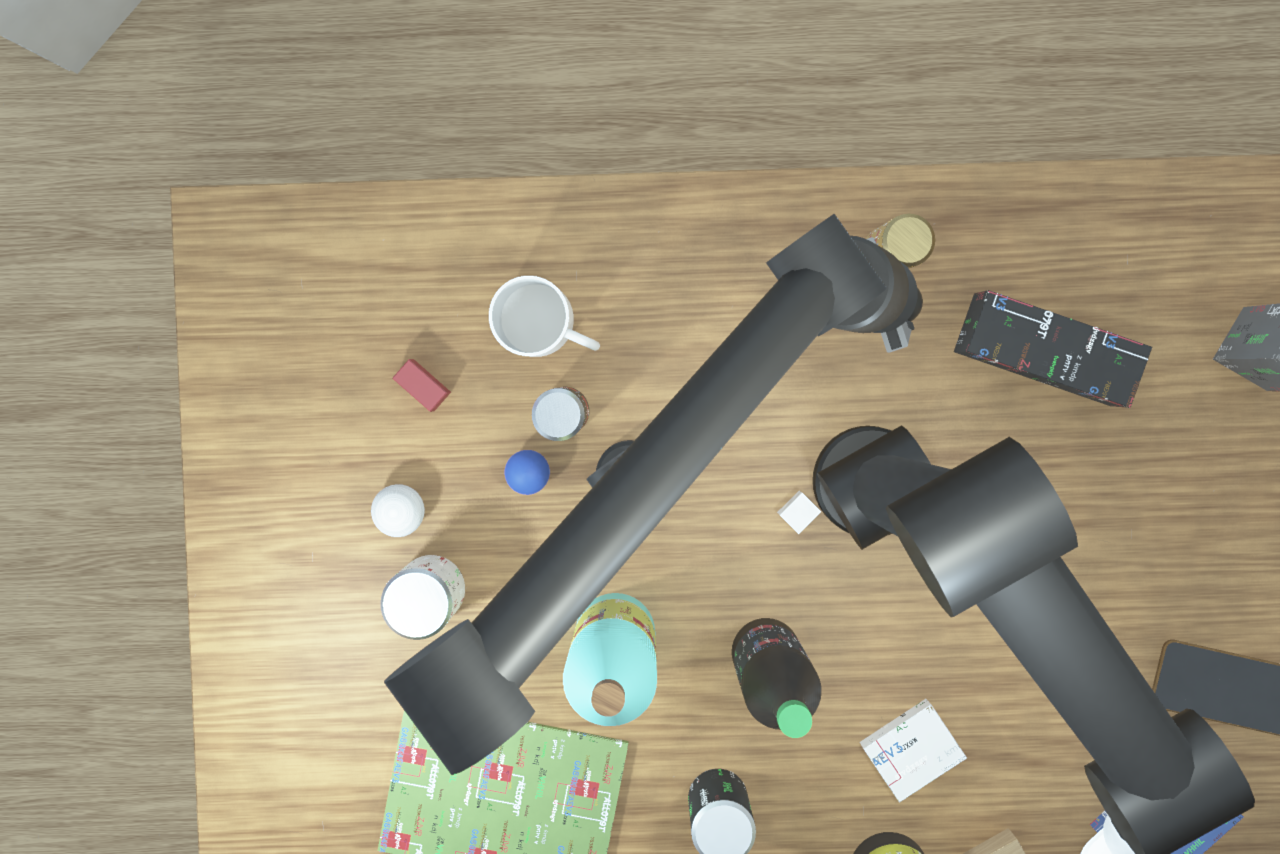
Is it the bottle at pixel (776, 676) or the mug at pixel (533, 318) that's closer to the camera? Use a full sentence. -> Between the bottle at pixel (776, 676) and the mug at pixel (533, 318), the one closer to the camera is the bottle.
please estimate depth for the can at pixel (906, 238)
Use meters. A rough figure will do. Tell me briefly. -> The can at pixel (906, 238) sits 1.4 m from the camera.
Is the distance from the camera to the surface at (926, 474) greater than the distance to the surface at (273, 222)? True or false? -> false
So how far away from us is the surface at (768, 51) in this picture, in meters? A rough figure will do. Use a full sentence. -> The range from the camera to the surface at (768, 51) is 2.3 m.
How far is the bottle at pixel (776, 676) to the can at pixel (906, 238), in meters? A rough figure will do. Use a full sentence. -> The actual distance between the bottle at pixel (776, 676) and the can at pixel (906, 238) is close to 0.4 m.
